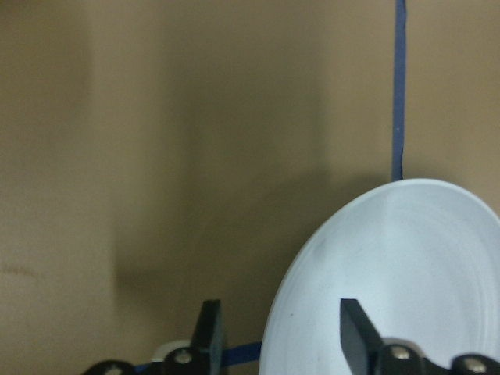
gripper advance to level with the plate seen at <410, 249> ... 3 inches
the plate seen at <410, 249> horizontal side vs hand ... right
